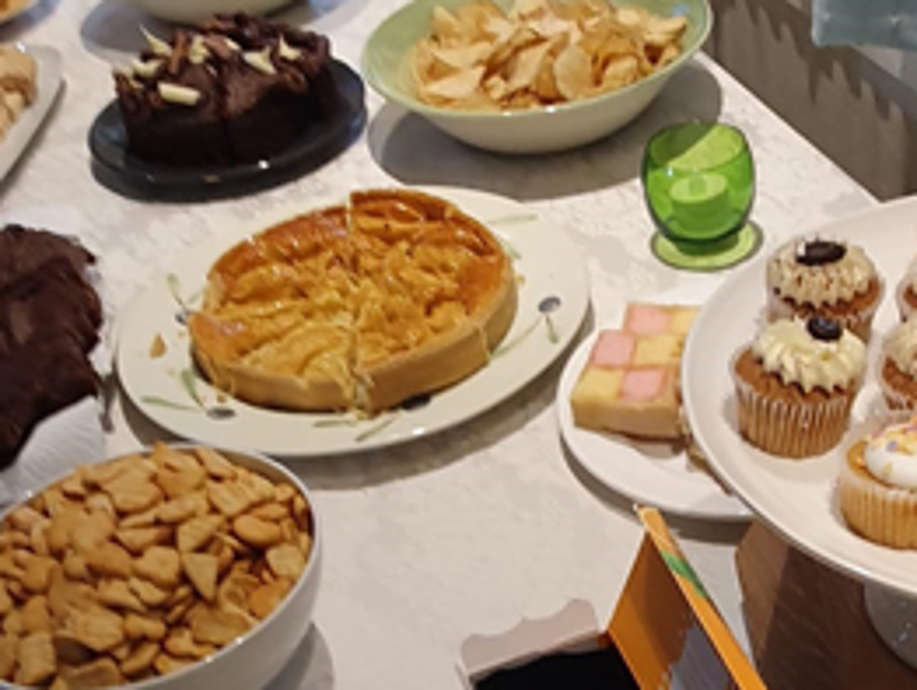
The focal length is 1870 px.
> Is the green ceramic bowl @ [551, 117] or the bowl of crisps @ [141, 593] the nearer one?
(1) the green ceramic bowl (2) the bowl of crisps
(2) the bowl of crisps
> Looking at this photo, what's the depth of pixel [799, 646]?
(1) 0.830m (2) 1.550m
(1) 0.830m
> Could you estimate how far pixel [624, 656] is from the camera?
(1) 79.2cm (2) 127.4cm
(1) 79.2cm
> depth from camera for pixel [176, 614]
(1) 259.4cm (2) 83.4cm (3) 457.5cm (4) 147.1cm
(2) 83.4cm
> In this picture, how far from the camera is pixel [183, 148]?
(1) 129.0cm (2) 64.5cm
(1) 129.0cm
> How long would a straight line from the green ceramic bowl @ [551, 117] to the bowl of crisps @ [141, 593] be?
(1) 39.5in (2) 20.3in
(2) 20.3in
